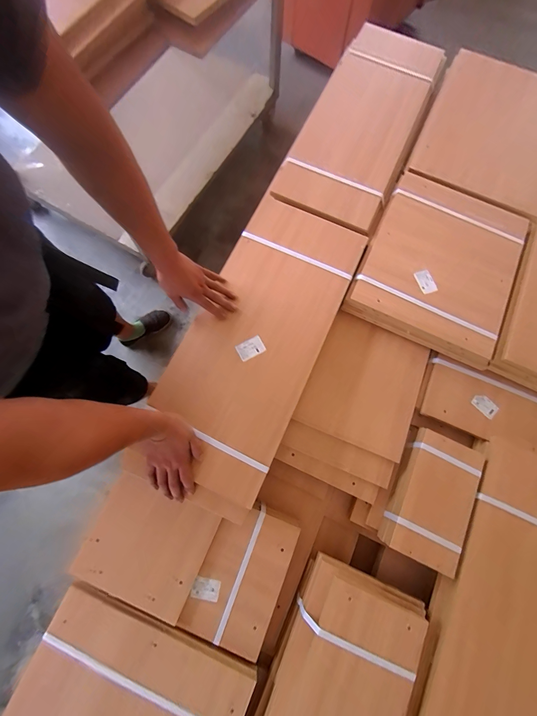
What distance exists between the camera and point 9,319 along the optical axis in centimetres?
30.2

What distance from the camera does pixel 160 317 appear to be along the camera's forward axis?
53.18 inches

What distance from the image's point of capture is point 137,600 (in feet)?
2.003

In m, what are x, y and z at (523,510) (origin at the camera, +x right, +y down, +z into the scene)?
(0.555, 0.332, 0.649)

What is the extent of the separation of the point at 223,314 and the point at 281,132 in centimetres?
159.3

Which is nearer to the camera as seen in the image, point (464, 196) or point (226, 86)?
point (464, 196)

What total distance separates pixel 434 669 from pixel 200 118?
2114mm

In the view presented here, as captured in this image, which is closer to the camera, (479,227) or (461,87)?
(479,227)

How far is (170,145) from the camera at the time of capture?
1393 millimetres

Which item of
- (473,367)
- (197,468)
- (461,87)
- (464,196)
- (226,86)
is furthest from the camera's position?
(226,86)

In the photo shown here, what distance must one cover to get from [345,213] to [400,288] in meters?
0.256

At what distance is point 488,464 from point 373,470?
10.22 inches

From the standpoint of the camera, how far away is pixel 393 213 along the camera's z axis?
786mm

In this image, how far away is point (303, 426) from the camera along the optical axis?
71.7cm

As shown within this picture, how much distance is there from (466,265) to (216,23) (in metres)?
0.919

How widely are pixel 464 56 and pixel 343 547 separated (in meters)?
1.580

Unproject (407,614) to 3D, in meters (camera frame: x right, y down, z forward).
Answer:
(0.280, 0.517, 0.599)

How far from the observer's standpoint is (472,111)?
3.467 feet

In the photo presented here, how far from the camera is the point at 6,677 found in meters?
0.921

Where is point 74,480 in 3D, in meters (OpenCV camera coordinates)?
(-0.796, 0.500, 1.219)

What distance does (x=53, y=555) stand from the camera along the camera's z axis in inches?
42.50

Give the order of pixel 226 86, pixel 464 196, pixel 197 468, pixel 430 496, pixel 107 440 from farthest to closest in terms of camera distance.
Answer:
pixel 226 86, pixel 464 196, pixel 430 496, pixel 197 468, pixel 107 440

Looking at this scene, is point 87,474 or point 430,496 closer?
point 430,496
